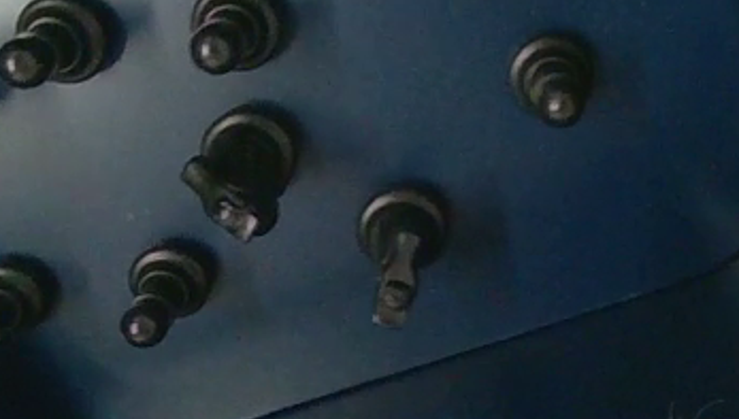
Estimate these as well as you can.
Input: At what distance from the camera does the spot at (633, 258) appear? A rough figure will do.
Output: I'd say 18 cm.
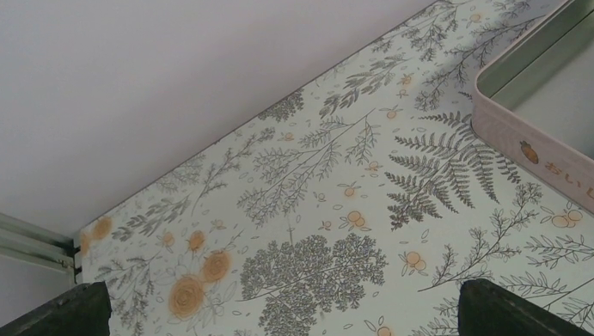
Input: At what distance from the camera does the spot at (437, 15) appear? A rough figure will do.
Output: I'd say 40 cm.
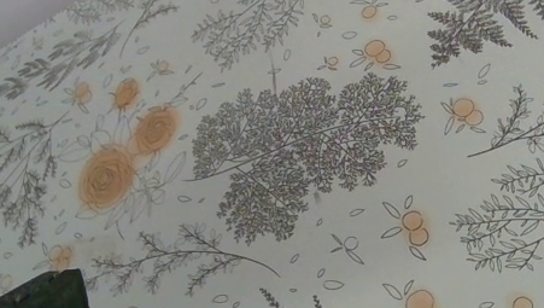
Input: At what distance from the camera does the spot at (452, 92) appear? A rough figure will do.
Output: I'd say 25 cm.
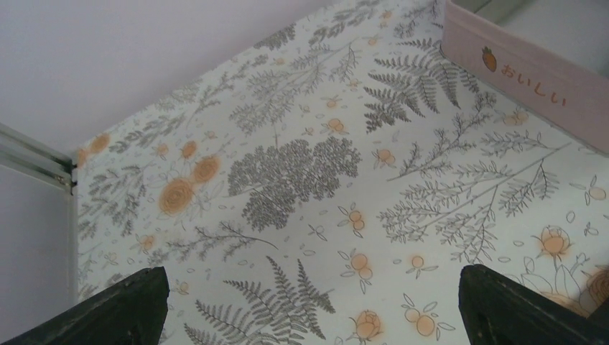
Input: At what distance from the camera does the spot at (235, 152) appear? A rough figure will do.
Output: I'd say 32 cm.
